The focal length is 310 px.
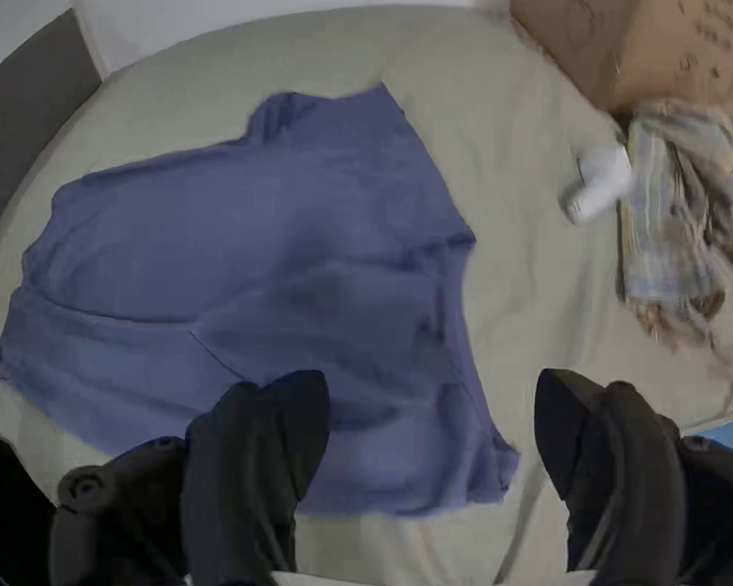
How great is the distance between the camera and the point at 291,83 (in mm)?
429

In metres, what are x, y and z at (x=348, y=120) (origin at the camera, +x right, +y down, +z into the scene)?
(-0.030, -0.209, 0.346)

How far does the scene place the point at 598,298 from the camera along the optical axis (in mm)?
229

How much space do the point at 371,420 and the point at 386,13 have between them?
89.4cm

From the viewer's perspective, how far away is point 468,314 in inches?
9.50

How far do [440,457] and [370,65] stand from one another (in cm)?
55.1

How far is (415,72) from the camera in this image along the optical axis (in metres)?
0.411

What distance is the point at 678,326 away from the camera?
0.195 m

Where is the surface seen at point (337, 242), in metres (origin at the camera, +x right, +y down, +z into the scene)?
(-0.026, -0.044, 0.278)

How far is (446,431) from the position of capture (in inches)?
7.86

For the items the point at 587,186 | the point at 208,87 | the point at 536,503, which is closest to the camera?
the point at 536,503

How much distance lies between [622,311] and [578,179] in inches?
6.72

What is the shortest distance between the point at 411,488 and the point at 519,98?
19.76 inches

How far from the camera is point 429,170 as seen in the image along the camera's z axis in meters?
0.304

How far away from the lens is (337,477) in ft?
0.639

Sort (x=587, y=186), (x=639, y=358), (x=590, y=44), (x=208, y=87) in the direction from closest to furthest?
(x=639, y=358) → (x=587, y=186) → (x=590, y=44) → (x=208, y=87)

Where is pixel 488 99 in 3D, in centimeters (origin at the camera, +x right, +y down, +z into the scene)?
(16.7, -27.7, 36.4)

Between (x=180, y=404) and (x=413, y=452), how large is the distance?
0.199 metres

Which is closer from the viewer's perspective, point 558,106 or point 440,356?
point 440,356

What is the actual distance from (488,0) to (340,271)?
3.170 ft

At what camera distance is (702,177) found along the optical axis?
0.662ft

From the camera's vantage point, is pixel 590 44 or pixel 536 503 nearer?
pixel 536 503

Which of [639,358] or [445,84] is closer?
[639,358]
